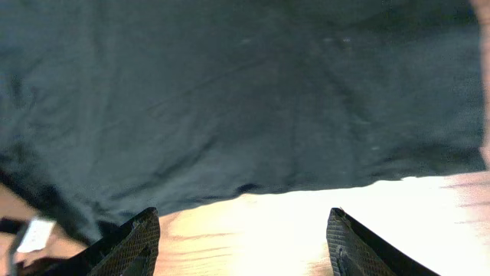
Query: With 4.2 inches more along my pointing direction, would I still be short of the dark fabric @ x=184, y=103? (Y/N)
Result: Y
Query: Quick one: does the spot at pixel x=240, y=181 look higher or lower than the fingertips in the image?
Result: higher
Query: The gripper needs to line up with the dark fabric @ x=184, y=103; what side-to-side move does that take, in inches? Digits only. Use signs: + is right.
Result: -2.0
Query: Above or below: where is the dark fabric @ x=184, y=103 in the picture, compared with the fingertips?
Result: above
